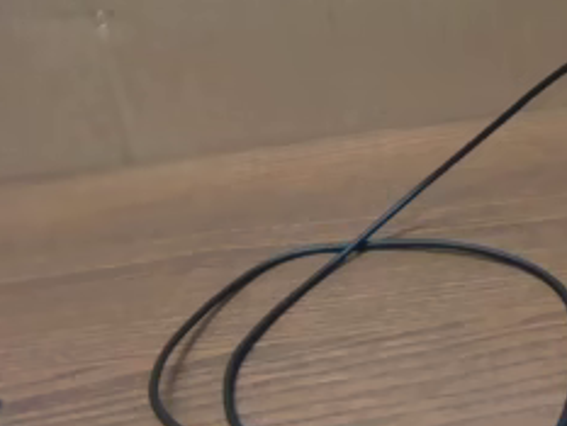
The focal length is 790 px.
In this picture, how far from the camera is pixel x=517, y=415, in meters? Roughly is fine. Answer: 0.34 meters
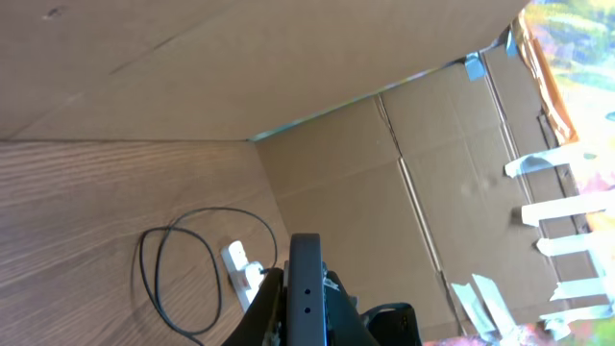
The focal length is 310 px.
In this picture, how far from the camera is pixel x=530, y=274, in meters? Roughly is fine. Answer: 0.91 meters
